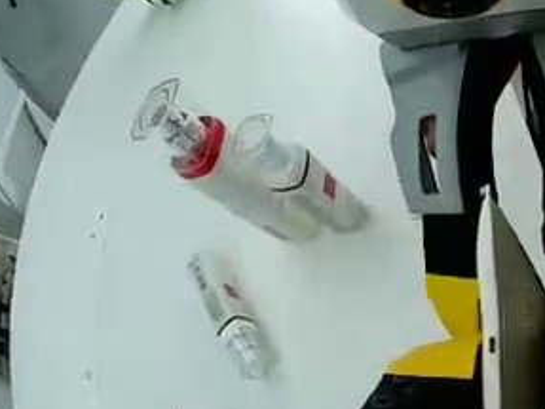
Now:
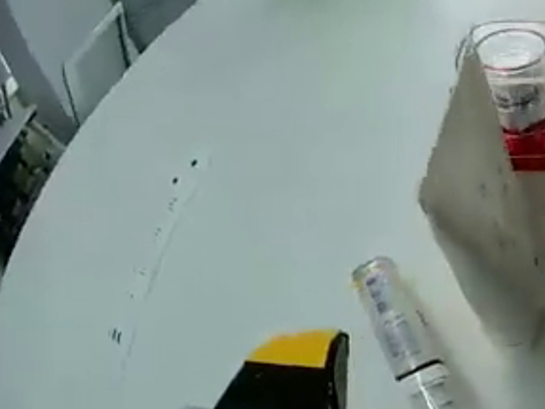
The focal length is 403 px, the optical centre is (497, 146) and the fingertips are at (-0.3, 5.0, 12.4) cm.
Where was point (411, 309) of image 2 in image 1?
[219, 282]
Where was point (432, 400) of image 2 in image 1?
[235, 345]
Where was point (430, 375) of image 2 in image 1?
[232, 329]
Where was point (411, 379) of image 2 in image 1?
[223, 334]
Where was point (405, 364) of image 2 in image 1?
[219, 324]
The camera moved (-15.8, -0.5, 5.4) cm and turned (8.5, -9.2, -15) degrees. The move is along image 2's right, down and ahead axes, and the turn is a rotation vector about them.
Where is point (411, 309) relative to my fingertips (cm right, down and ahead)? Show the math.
Match in image 1: (219, 282)
Lens distortion: too large to triangulate
Depth by eye ≈ 22.6 cm
Right of the camera ≈ -5.2 cm
Down from the camera ≈ 9.9 cm
From the fingertips = (right, down, depth) - fingertips = (-5.2, 9.9, 22.6) - (-0.3, 5.0, 12.4) = (-4.9, 4.9, 10.2) cm
Between the fingers? no
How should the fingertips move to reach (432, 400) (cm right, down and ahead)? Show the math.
Match in image 1: (235, 345)
Lens distortion: too large to triangulate
Depth by eye ≈ 18.5 cm
Right of the camera ≈ -3.5 cm
Down from the camera ≈ 13.8 cm
From the fingertips = (right, down, depth) - fingertips = (-3.5, 13.8, 18.5) - (-0.3, 5.0, 12.4) = (-3.2, 8.8, 6.1) cm
Between the fingers? no
